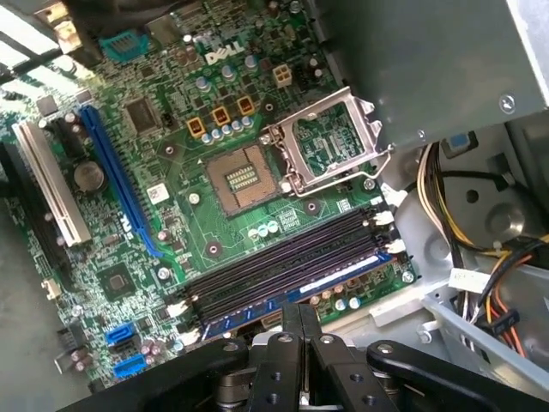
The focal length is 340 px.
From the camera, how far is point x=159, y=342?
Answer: Roughly 9.5 inches from the viewpoint.
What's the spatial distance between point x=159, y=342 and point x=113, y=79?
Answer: Looks like 7.3 inches.
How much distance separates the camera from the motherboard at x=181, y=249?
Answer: Maybe 9.4 inches.
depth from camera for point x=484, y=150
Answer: About 9.8 inches from the camera.
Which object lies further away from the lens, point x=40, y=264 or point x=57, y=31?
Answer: It's point x=40, y=264.
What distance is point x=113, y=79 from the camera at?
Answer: About 9.1 inches.
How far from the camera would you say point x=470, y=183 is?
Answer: It's roughly 9.9 inches from the lens.
